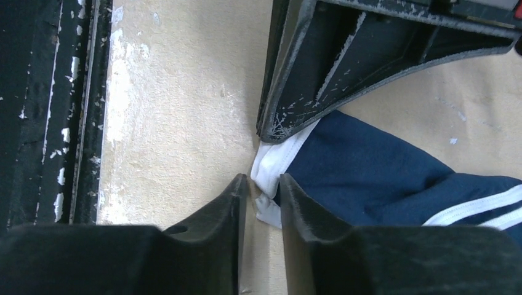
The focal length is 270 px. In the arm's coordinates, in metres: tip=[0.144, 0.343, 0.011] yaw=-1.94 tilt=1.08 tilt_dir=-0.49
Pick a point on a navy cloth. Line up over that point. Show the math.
Navy cloth: pixel (372, 177)
Spot straight below the gripper: (263, 179)
Gap right in the image ≈ 0.069 m
Gap up in the image ≈ 0.002 m
Image right, in the arm's axes = (cos(yaw), sin(yaw)) = (cos(-1.94), sin(-1.94)) = (-0.361, -0.933)
Image up, in the arm's axes = (-sin(yaw), cos(yaw)) = (0.933, -0.361)
Move = gap right × image right + gap up × image up = 0.069 × (-0.361, -0.933) + 0.002 × (0.933, -0.361) = (-0.023, -0.065) m
New position = tip + move = (0.144, 0.343) + (-0.023, -0.065) = (0.121, 0.278) m
Distance to move = √((-0.023)² + (-0.065)²) = 0.069 m
Already lined up (within 0.02 m)? 0.069 ≥ 0.02, so no
